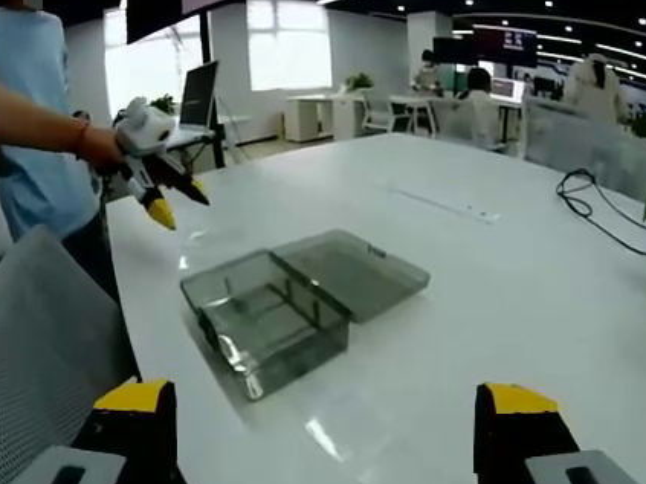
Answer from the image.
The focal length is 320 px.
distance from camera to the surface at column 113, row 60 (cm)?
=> Approximately 351.4 centimeters.
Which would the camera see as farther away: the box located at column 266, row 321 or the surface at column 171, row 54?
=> My answer is the surface at column 171, row 54.
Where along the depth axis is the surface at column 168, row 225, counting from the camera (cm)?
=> Depth: 40.2 centimeters.
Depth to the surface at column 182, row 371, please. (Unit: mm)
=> It's 275 millimeters away.
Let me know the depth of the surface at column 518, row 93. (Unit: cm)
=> Approximately 220.8 centimeters.
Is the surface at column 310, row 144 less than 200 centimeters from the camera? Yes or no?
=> No.
